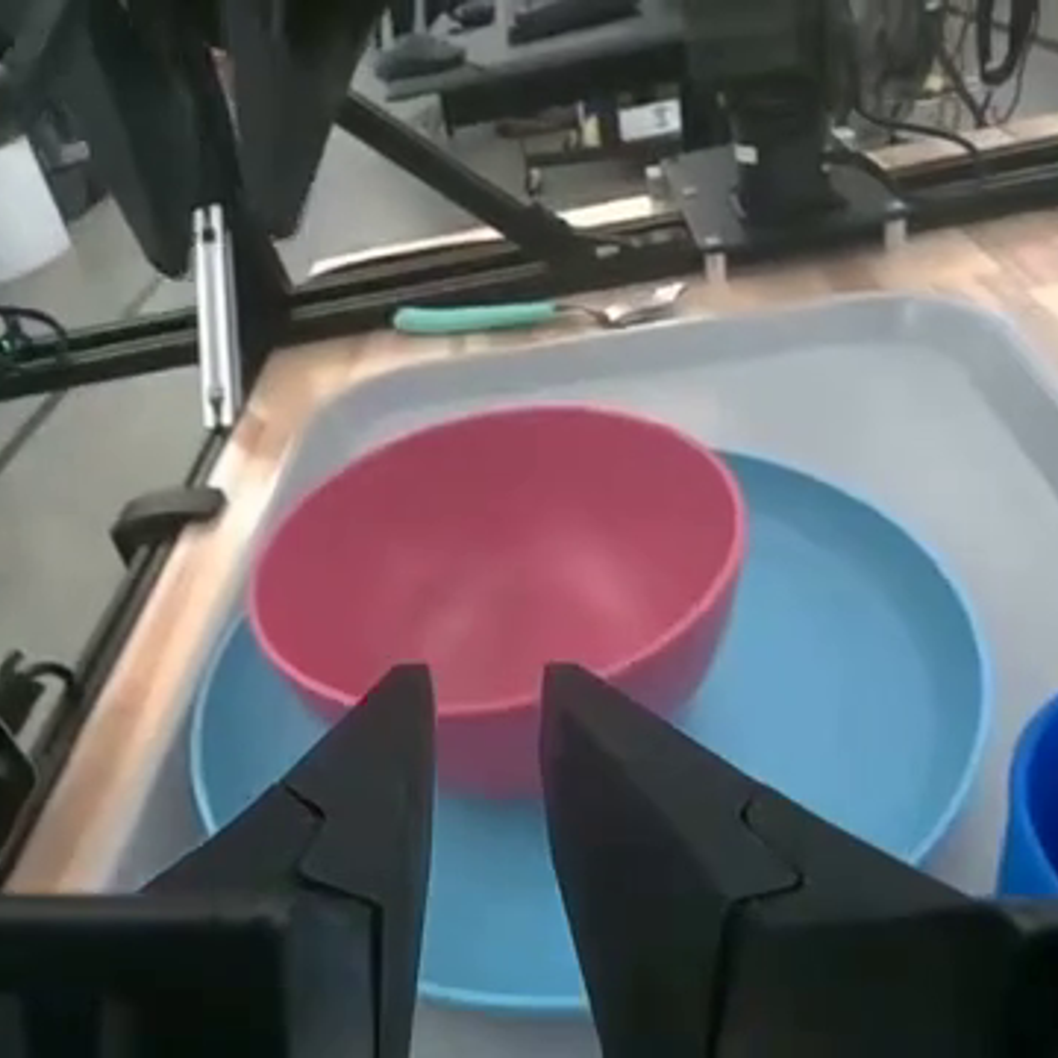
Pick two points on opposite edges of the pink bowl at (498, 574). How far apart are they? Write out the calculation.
True size ≈ 13.8 cm
Edge pixels: (315, 708), (719, 457)
Apparent size = √((719 - 315)² + (708 - 457)²) = 476 px
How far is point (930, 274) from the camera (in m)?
0.546
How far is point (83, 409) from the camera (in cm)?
304.3
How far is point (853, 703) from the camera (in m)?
0.293
